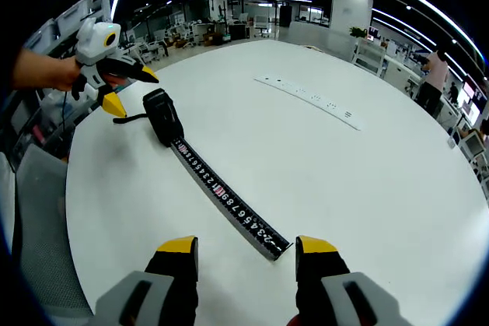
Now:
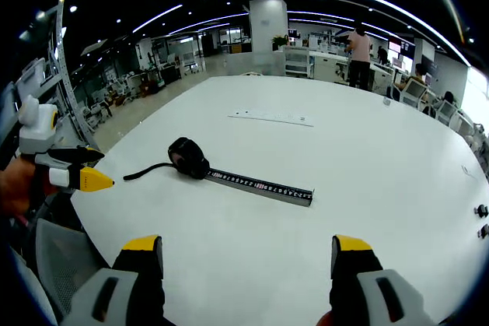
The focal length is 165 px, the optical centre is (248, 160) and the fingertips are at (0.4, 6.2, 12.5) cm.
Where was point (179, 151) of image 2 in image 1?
[146, 104]
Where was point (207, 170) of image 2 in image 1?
[178, 139]
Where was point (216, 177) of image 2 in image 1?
[179, 152]
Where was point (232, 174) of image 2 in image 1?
[197, 156]
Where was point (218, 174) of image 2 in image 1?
[184, 148]
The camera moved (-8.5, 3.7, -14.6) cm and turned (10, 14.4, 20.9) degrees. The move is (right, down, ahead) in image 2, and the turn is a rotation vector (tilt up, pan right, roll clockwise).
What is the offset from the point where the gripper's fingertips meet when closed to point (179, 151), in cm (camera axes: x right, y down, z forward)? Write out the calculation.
Same point in image 1: (146, 104)
Lens distortion: too large to triangulate
Depth by eye ≈ 32.0 cm
Right of the camera ≈ -14.4 cm
Down from the camera ≈ -1.9 cm
From the fingertips = (right, down, depth) - fingertips = (-14.4, -1.9, 32.0) - (0.4, 6.2, 12.5) = (-14.8, -8.1, 19.5) cm
Would closing now pinch that exact spot? no
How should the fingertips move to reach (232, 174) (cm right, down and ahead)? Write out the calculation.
Same point in image 1: (197, 156)
Lens distortion: small
With the camera's turn undone = (197, 156) rotated by (-10, -14.4, -20.9) degrees = (154, 215)
Shift in x = 154 - 232 = -78 px
Pixels from centre = 154 - 248 = -94 px
Depth = (focal length * move right - pixels from centre * move ahead) / shift = (165 * (-8.5) - (-94) * (-14.6)) / (-78) = (-1402.5 - 1372.4) / (-78) = -2774.9 / (-78) = 35.6 cm
Right of the camera ≈ -3.6 cm
Down from the camera ≈ 3.0 cm
From the fingertips = (right, down, depth) - fingertips = (-3.6, 3.0, 35.6) - (0.4, 6.2, 12.5) = (-4.0, -3.2, 23.1) cm
Would closing now pinch that exact spot? no
